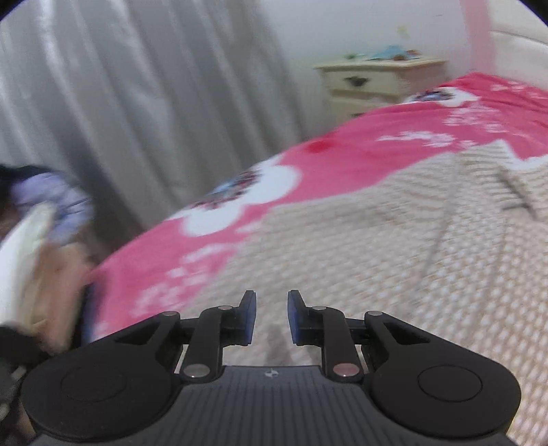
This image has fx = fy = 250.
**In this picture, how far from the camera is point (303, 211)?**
11.7 inches

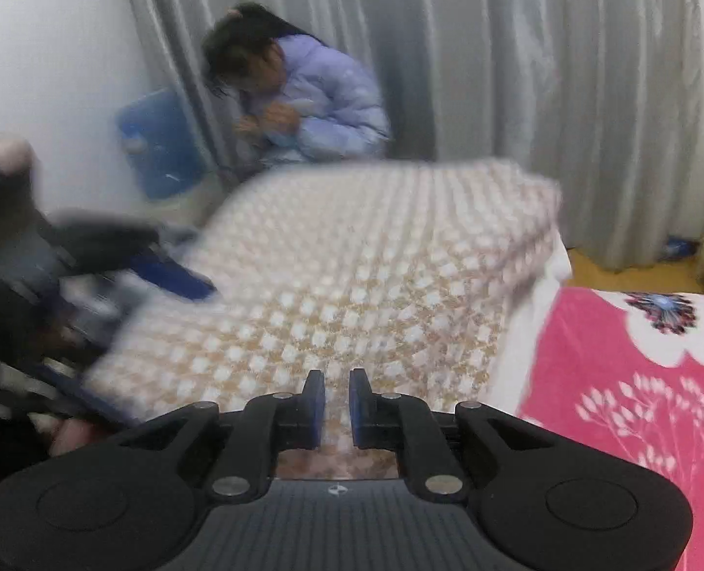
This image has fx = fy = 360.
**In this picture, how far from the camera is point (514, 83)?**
35.3 inches

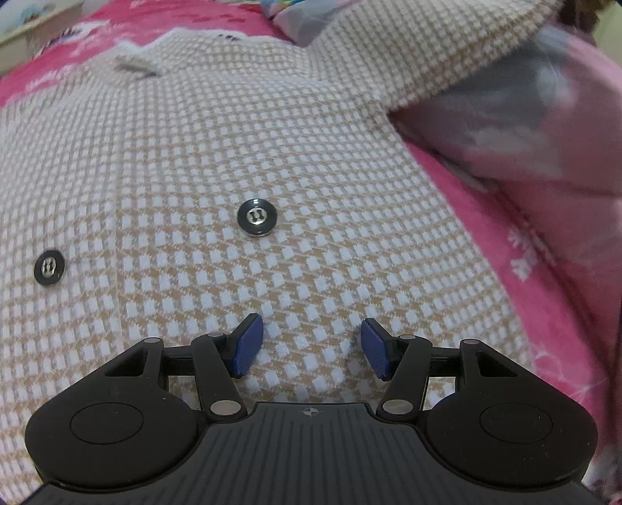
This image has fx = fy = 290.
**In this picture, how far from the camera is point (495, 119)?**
9.7 inches

